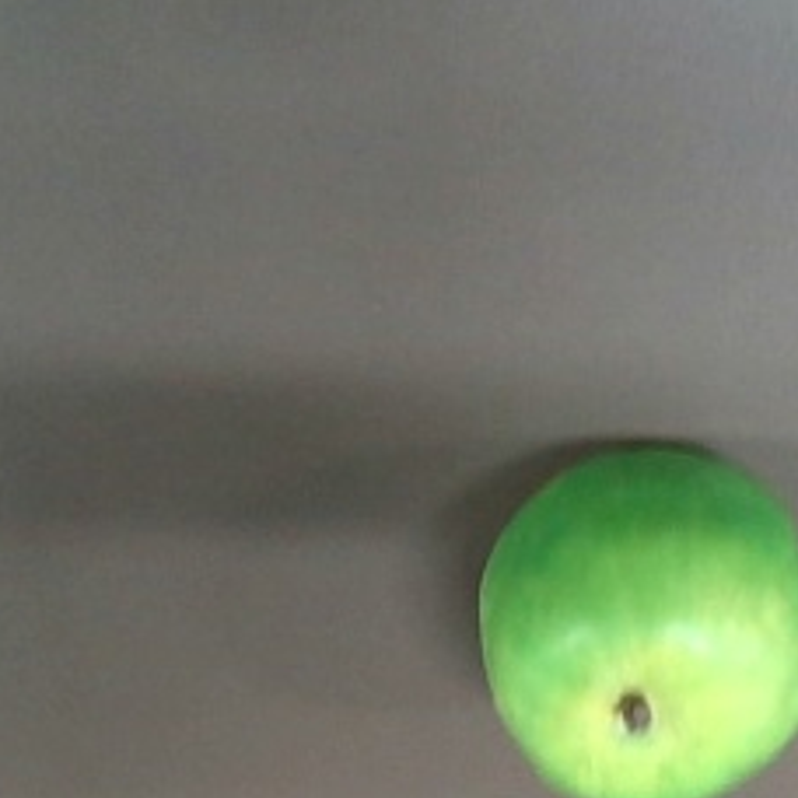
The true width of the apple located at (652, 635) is 8 centimeters.
